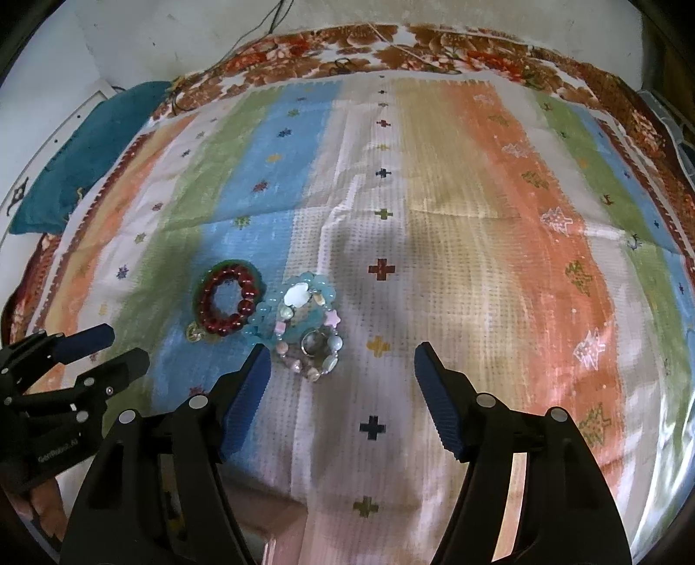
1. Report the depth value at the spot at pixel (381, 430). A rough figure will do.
The camera's distance to the spot at pixel (381, 430) comes out to 0.15 m.
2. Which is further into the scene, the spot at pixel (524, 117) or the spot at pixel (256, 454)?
In terms of distance to the camera, between the spot at pixel (524, 117) and the spot at pixel (256, 454) the larger belongs to the spot at pixel (524, 117).
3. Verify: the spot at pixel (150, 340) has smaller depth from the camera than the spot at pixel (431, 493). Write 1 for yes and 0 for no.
0
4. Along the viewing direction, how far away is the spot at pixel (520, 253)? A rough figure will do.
The distance from the camera to the spot at pixel (520, 253) is 0.20 m.
